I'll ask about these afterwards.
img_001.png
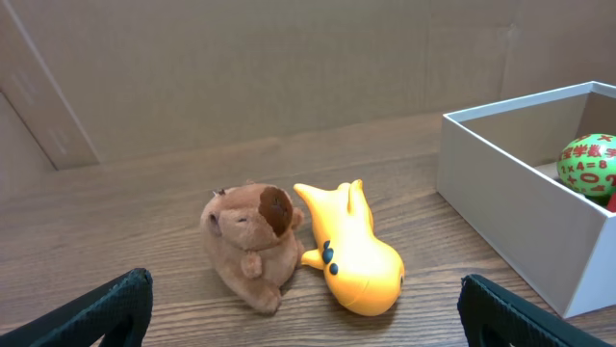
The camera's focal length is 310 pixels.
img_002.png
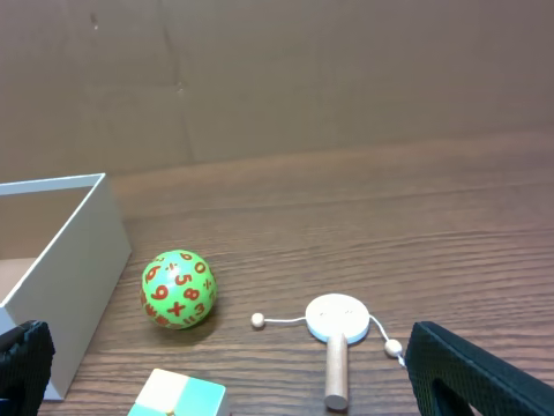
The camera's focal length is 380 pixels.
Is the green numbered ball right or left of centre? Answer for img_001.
right
